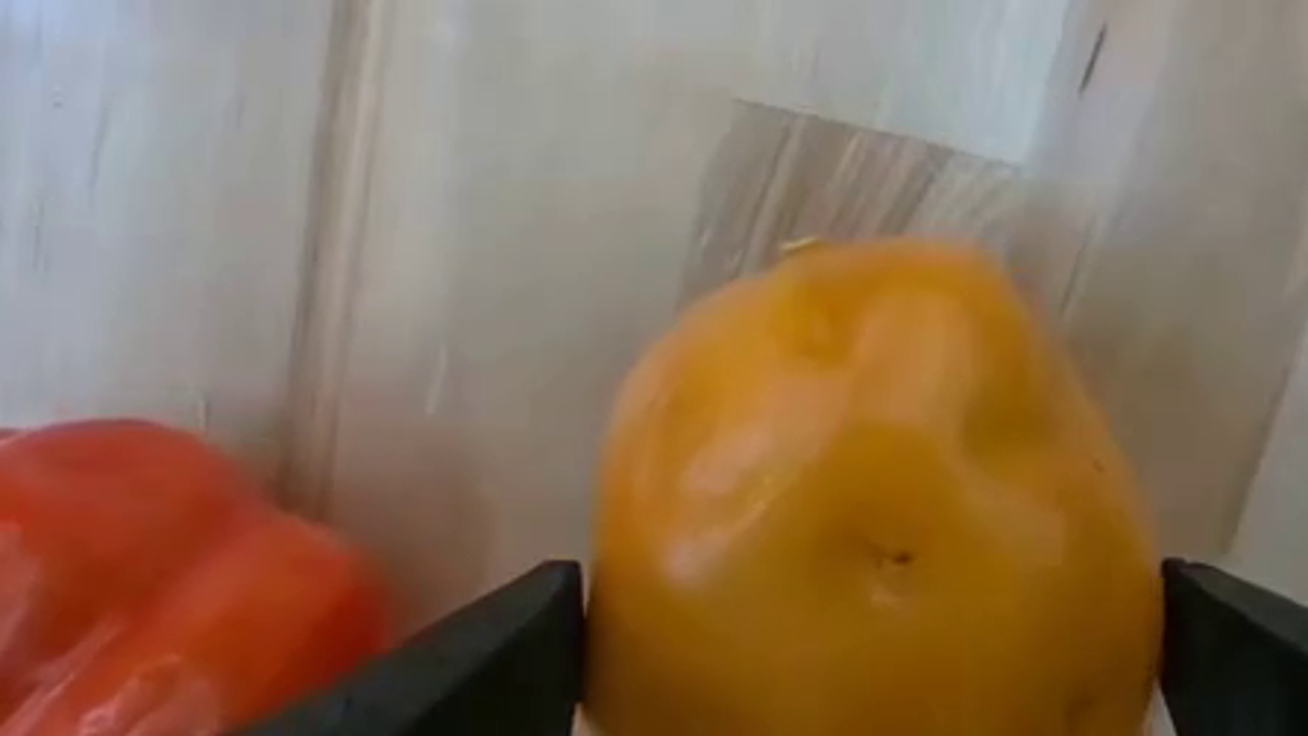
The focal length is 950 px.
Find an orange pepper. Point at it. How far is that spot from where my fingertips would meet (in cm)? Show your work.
Where the fingertips would meet: at (873, 599), depth ≈ 11.0 cm
Orange pepper: at (866, 602), depth ≈ 9.1 cm
Forward = object depth - fingertip depth = 9.1 - 11.0 = -1.9 cm
Right of the fingertips ≈ -0.2 cm
Down from the fingertips ≈ -0.3 cm
Straight-line distance = sqrt(forward^2 + right^2 + down^2) = sqrt((-1.9)^2 + (-0.2)^2 + (-0.3)^2) = 1.9 cm
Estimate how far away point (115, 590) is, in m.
0.100
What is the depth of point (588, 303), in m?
0.136
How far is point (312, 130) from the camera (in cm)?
13.5
